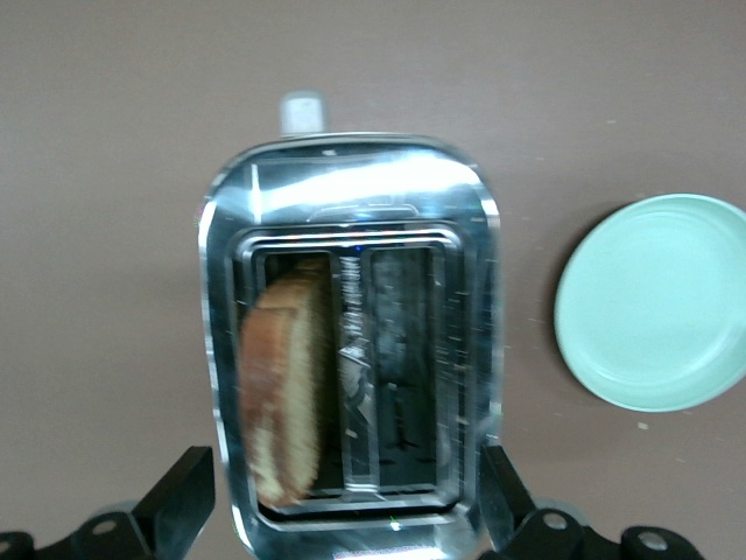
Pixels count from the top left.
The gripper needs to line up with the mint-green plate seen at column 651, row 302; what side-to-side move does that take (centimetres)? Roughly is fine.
Taken left-right from the claw, the mint-green plate seen at column 651, row 302 is located 26 centimeters right.

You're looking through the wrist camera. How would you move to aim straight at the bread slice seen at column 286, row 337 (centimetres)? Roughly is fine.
Aligning the claw with the bread slice seen at column 286, row 337 in the gripper's own frame takes 3 centimeters left and 4 centimeters up.

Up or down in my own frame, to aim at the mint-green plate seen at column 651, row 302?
To face the mint-green plate seen at column 651, row 302 head-on, the arm should shift in its camera frame up.

